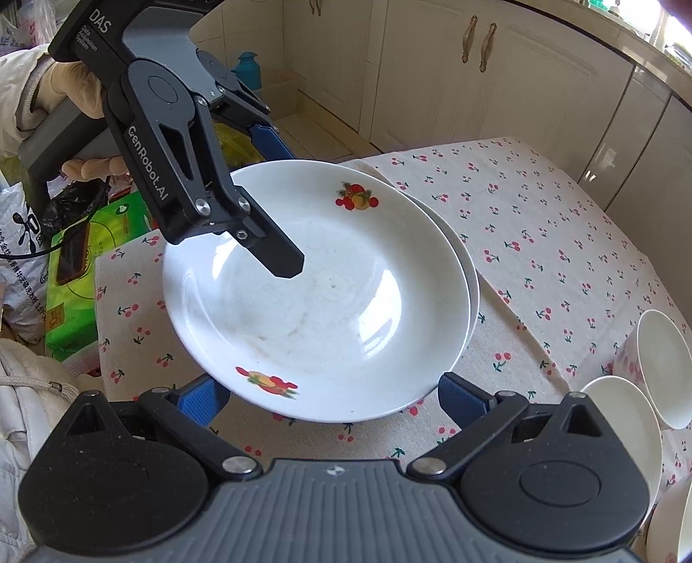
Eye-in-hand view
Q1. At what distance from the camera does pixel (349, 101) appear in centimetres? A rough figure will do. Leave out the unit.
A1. 113

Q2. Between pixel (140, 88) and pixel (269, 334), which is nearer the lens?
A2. pixel (140, 88)

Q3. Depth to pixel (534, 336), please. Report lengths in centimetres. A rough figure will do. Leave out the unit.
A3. 22

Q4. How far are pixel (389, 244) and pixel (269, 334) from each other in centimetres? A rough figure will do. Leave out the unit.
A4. 9

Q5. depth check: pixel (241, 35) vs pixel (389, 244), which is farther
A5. pixel (241, 35)

